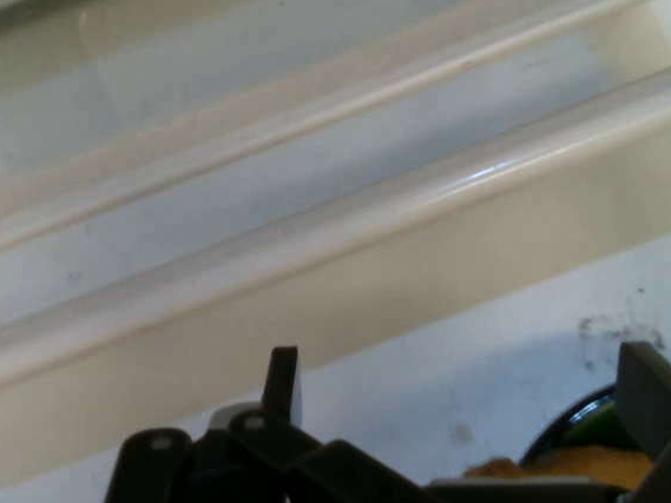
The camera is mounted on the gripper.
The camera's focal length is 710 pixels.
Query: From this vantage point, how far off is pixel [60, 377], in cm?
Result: 34.6 centimetres, roughly.
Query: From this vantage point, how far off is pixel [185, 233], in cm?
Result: 36.6 centimetres, roughly.
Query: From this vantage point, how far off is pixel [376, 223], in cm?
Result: 23.4 centimetres, roughly.
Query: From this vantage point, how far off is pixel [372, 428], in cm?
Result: 31.3 centimetres, roughly.
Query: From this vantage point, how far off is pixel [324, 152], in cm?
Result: 37.1 centimetres, roughly.
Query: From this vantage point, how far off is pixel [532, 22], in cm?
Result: 20.7 centimetres, roughly.
